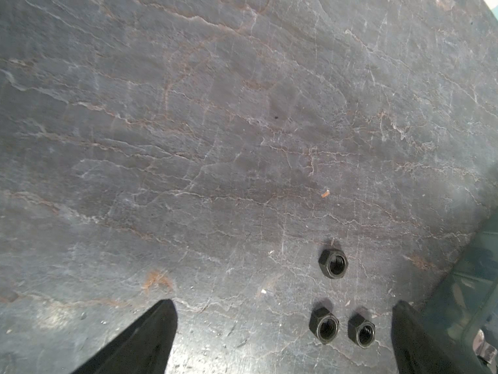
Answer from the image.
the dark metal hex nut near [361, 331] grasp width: 3 cm
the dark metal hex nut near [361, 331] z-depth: 19 cm
